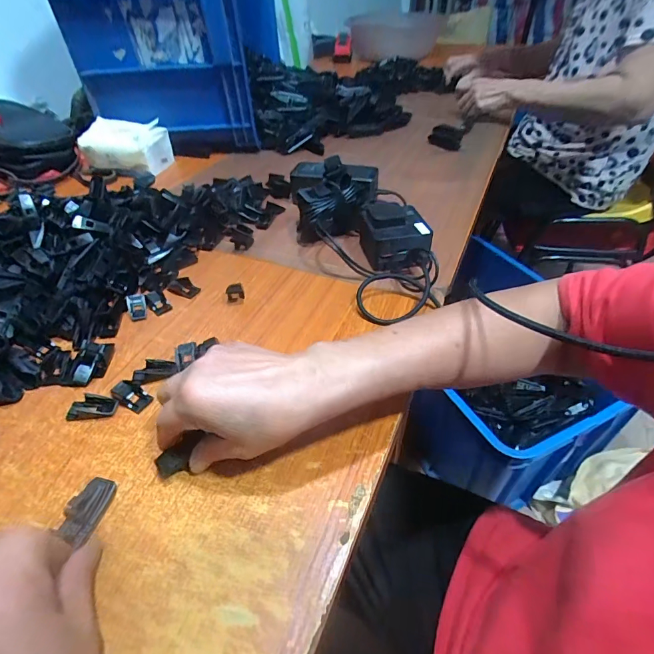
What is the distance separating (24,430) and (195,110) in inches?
26.23

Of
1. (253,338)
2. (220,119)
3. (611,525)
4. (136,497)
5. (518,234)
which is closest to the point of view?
(611,525)

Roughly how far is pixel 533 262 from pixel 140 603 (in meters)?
1.089

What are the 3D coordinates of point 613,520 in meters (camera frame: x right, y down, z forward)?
(0.168, 0.114, 0.232)

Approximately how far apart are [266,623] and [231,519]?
0.068 m

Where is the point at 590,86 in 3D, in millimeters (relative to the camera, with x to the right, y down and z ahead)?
(526, -481, 787)

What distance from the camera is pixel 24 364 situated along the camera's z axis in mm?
381

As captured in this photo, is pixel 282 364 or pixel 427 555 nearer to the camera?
pixel 282 364

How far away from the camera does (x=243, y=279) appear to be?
0.483 metres

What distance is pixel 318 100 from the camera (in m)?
0.868

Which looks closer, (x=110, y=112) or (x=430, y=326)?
(x=430, y=326)

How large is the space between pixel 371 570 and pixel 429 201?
1.669 ft

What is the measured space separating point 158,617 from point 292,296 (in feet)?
1.014

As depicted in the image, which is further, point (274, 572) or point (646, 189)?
point (646, 189)

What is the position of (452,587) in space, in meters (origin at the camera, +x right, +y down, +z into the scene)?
(0.123, 0.255, 0.386)

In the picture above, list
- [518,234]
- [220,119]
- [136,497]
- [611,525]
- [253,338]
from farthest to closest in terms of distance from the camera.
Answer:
[518,234] > [220,119] > [253,338] > [136,497] > [611,525]

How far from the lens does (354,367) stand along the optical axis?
0.269 m

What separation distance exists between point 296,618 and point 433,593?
25.7 centimetres

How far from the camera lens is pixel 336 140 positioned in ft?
2.820

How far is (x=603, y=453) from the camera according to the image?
33.93 inches

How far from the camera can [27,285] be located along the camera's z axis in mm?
445

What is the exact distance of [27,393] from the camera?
37.2 cm

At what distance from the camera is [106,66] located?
2.416ft
